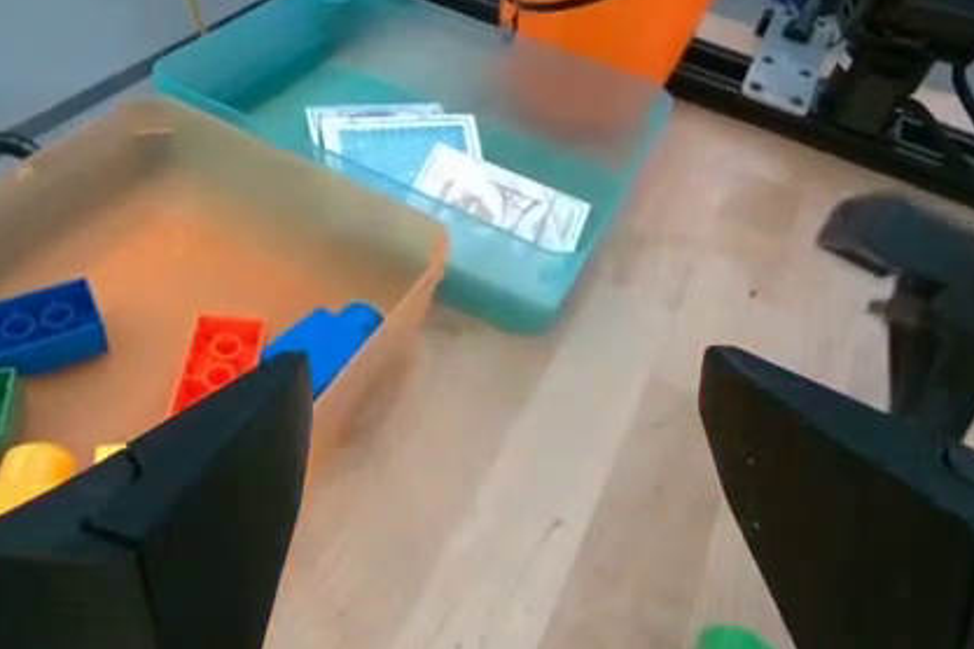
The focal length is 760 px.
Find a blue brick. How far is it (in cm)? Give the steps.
Location: (38, 328)
Edges: (30, 292), (50, 369)
Span in the image = √((50 - 30)² + (369 - 292)²) = 80 px
Physical span ≈ 3.6 cm
Distance = focal length · physical span / span in the image = 760 · 3.6 / 80 = 34.2 cm
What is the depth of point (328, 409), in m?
0.275
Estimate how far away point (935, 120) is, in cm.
54.4
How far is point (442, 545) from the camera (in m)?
0.297
